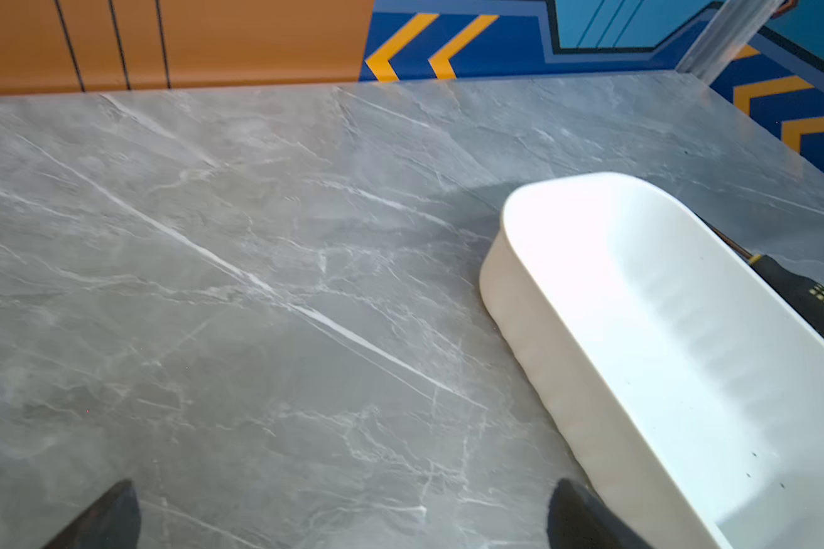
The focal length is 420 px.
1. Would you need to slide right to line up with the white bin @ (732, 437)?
yes
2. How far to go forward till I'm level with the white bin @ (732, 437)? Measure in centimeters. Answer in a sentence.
Projected onto the approach axis, the distance from the fingertips to the white bin @ (732, 437) comes to 14.0 centimeters.
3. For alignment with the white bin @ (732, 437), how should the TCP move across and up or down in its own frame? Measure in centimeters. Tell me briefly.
Move 25.7 centimeters to the right and 13.5 centimeters down.
